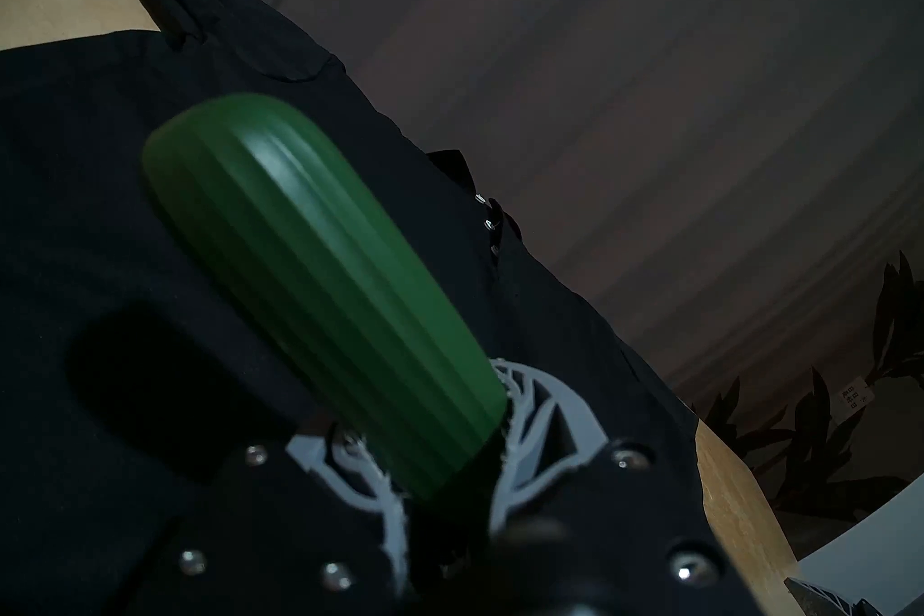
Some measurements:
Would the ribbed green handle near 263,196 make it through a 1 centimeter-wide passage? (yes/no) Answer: no
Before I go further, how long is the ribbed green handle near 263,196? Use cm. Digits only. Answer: 8.2
